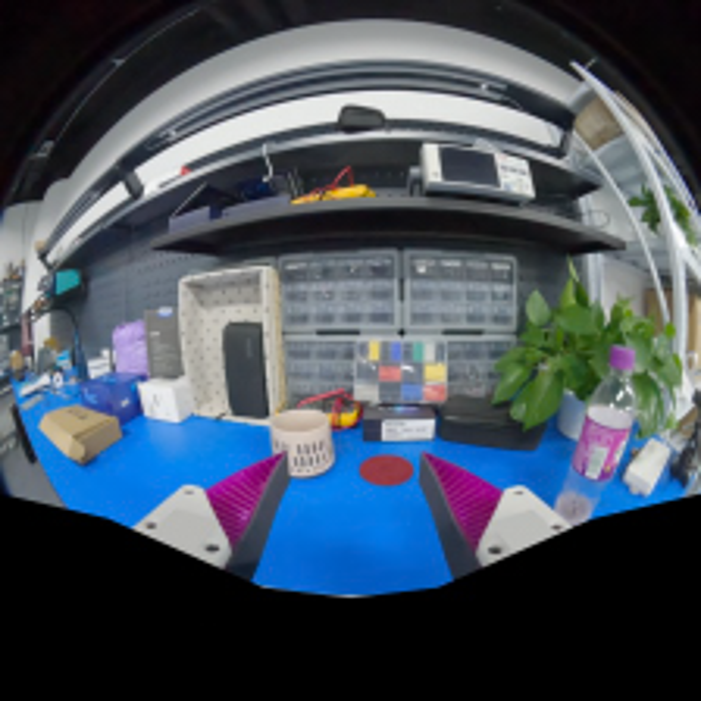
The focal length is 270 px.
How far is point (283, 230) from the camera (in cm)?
59.8
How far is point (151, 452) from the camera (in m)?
0.414
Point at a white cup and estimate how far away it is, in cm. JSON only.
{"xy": [305, 442], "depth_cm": 37.2}
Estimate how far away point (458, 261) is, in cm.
54.8
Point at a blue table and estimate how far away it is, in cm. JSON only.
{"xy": [330, 539], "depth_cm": 26.6}
